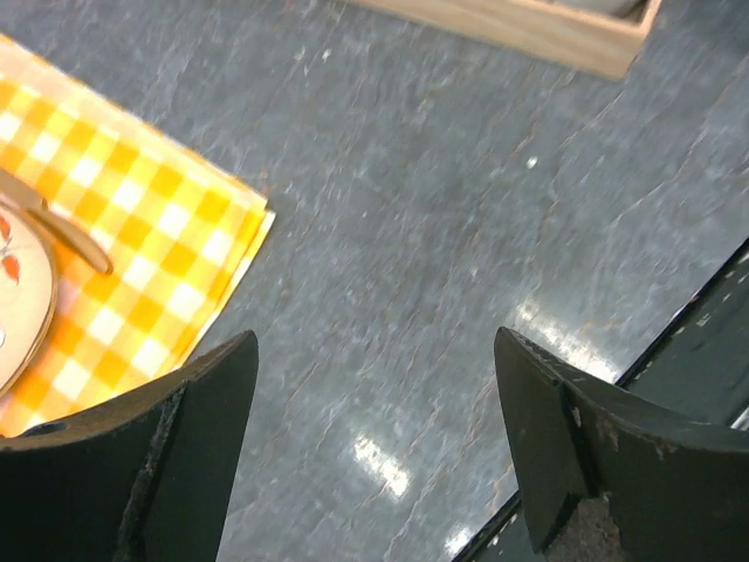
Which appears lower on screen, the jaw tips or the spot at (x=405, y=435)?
the spot at (x=405, y=435)
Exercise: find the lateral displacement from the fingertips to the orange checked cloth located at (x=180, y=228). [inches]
6.5 in left
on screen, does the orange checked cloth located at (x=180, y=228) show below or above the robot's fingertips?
above
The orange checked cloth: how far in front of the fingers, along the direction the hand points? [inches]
roughly 7.7 in
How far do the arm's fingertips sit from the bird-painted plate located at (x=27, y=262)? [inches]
roughly 14.9 in
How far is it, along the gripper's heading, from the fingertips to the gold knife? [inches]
roughly 9.4 in
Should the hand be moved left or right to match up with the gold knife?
left
